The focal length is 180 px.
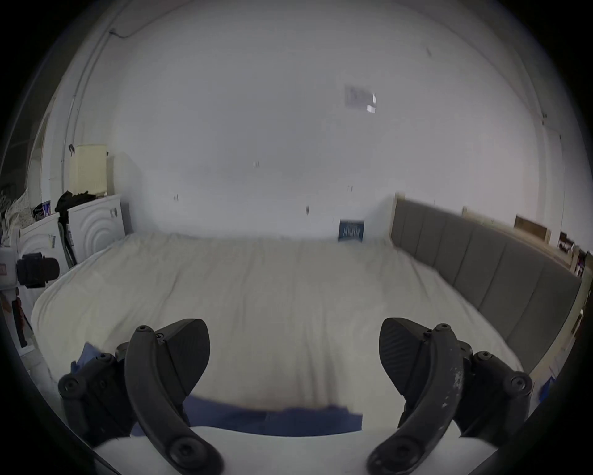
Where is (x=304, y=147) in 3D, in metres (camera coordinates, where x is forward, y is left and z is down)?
(1.015, -0.046, -0.572)

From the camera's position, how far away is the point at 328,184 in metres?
1.089

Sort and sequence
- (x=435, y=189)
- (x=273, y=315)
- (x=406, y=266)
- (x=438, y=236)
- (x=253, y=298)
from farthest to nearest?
(x=435, y=189), (x=406, y=266), (x=438, y=236), (x=253, y=298), (x=273, y=315)

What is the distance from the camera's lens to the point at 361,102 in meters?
0.898

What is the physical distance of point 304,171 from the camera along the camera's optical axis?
1.065 m

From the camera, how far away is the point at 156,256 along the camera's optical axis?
729 millimetres

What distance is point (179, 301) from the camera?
0.464 metres

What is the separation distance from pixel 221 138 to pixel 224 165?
19.0cm

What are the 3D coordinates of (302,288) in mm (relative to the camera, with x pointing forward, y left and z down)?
(601, -19, 178)

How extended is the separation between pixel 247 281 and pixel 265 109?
1.034 m

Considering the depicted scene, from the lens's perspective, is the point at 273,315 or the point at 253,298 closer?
the point at 273,315

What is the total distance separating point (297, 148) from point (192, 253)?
87.3cm

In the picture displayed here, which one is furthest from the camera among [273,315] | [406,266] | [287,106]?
[287,106]

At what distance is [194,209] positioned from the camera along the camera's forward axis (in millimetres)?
1130

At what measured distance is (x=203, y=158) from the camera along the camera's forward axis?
1.022 m

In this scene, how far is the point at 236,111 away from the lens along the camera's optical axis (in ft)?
3.031

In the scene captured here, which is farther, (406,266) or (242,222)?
(242,222)

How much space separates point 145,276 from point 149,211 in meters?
0.914

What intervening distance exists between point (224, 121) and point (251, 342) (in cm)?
124.3

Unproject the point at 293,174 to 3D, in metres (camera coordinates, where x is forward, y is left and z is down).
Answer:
(1.071, 0.021, -0.403)

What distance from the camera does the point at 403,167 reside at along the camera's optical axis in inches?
40.82

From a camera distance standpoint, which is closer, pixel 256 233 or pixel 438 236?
pixel 438 236

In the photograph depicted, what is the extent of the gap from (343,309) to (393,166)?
104.2 centimetres
